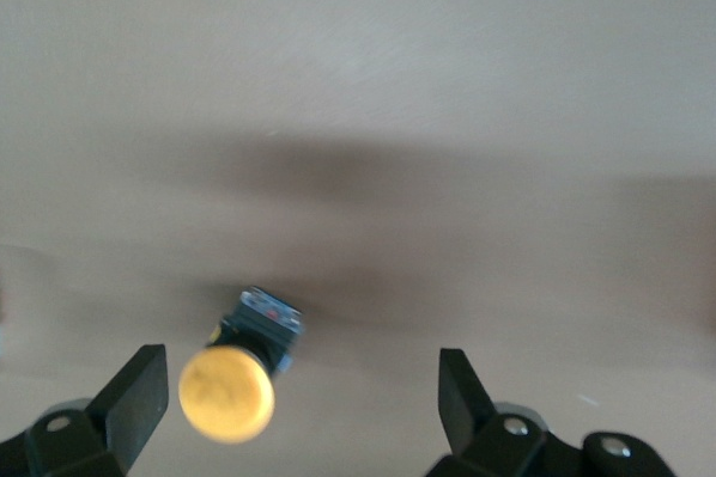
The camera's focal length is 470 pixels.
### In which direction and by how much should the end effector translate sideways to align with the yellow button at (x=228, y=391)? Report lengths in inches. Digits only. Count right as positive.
-1.3

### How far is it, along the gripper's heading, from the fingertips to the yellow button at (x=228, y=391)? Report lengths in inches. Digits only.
0.8

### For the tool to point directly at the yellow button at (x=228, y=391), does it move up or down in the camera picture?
down

